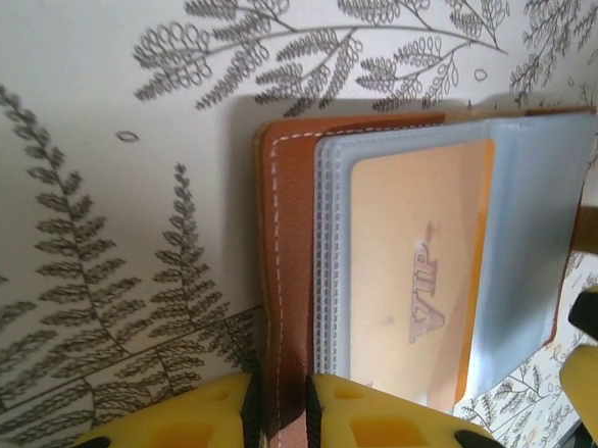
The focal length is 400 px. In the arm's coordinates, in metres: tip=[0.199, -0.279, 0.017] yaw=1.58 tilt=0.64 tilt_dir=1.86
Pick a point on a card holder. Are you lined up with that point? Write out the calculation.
Card holder: at (427, 320)
Where the gripper would land if lowered vertically: (282, 391)
Gap right in the image ≈ 0.043 m
Gap up in the image ≈ 0.009 m
Image right, in the arm's axes = (cos(yaw), sin(yaw)) = (cos(1.58), sin(1.58)) = (-0.009, 1.000)
Image up, in the arm's axes = (-sin(yaw), cos(yaw)) = (-1.000, -0.009)
Move = gap right · image right + gap up · image up = 0.043 · (-0.009, 1.000) + 0.009 · (-1.000, -0.009) = (-0.009, 0.043) m
Target = tip + move = (0.199, -0.279) + (-0.009, 0.043) = (0.190, -0.236) m
Distance to move = √((-0.009)² + 0.043²) = 0.044 m
Lined up (within 0.02 m)? 0.044 ≥ 0.02, so no
